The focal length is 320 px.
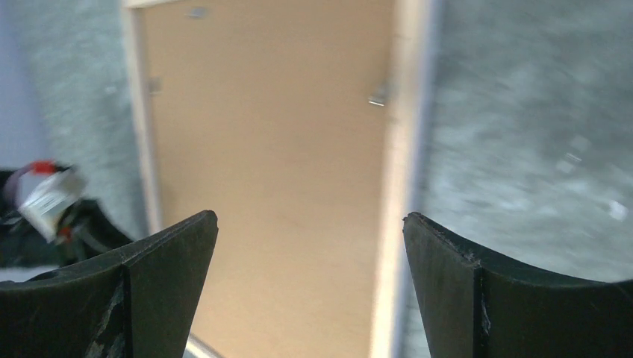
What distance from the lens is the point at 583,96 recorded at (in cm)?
16.1

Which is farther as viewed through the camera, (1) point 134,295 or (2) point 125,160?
(2) point 125,160

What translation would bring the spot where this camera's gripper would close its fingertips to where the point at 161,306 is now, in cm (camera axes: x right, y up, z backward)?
(-4.4, -2.1, 5.0)

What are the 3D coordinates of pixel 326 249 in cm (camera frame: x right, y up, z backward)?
(0.4, -6.2, -28.0)

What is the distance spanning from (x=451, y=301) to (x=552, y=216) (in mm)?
126

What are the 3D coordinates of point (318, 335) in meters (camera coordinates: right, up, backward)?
(-0.004, -0.152, -0.310)

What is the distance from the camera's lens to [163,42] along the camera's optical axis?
1.141 ft

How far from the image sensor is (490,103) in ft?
0.608

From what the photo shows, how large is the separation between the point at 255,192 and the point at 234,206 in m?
0.039

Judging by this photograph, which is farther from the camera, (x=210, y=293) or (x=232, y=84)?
(x=210, y=293)

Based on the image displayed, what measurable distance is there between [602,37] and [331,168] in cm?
17.6

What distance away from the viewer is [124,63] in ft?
1.352

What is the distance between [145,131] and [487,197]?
0.399m

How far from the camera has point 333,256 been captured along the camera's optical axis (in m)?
0.278

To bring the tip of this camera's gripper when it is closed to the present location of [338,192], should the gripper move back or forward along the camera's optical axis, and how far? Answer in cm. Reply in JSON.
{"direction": "forward", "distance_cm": 11.1}

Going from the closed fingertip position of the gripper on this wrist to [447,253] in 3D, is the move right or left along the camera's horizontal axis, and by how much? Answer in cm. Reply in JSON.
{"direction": "right", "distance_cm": 4.3}

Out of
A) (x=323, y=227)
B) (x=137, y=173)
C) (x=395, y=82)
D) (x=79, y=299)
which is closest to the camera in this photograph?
(x=79, y=299)

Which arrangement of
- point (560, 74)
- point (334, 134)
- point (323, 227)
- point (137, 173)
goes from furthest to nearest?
1. point (137, 173)
2. point (323, 227)
3. point (334, 134)
4. point (560, 74)

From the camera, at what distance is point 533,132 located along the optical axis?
0.579 feet

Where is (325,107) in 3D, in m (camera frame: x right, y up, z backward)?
(0.003, 0.054, -0.249)

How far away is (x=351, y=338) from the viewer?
0.937 feet

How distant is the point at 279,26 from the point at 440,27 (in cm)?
12.5

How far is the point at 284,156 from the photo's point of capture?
0.285m

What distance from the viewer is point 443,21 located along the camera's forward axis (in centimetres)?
19.0

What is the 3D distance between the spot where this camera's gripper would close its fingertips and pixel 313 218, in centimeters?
13.3

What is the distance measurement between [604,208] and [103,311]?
21.7 centimetres

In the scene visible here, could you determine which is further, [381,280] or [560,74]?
[381,280]
